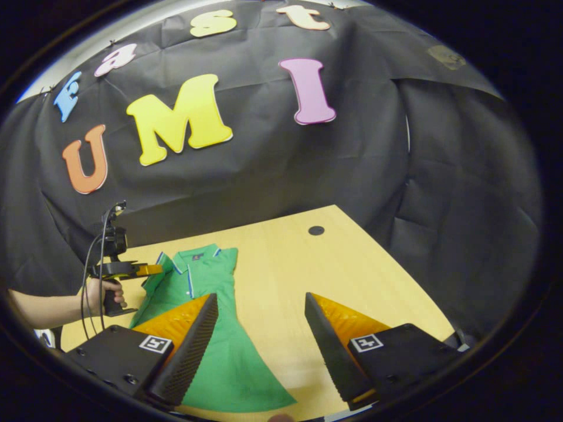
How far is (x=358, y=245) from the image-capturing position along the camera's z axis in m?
0.504

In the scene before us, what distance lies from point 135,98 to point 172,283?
29.72 inches

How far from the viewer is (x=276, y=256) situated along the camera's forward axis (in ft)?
1.692

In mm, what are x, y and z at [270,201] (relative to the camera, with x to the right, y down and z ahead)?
(-42, -41, 691)

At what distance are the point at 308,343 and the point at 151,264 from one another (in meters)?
0.578

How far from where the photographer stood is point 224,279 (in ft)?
1.425

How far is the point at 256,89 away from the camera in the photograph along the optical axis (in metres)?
0.496

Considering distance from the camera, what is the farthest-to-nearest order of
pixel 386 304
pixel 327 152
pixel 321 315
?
pixel 327 152 > pixel 386 304 > pixel 321 315

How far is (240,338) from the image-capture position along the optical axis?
0.275 m

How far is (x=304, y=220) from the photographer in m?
0.688

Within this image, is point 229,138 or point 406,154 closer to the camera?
point 229,138

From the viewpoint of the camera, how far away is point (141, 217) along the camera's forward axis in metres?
0.589

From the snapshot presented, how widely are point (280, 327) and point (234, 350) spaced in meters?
0.104

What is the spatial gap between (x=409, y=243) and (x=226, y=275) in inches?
33.41

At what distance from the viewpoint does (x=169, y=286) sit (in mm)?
410

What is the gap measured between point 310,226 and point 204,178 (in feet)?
1.340

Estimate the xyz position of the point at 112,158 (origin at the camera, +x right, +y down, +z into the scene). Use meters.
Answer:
(-0.635, -0.240, 0.466)

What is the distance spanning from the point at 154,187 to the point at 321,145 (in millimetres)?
626

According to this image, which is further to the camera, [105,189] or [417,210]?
[417,210]

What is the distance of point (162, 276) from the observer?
0.430 metres

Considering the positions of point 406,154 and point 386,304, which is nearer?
point 386,304

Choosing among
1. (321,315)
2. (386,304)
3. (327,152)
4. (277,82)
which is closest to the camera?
(321,315)

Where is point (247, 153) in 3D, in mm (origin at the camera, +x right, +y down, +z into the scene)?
(-107, -217, 586)
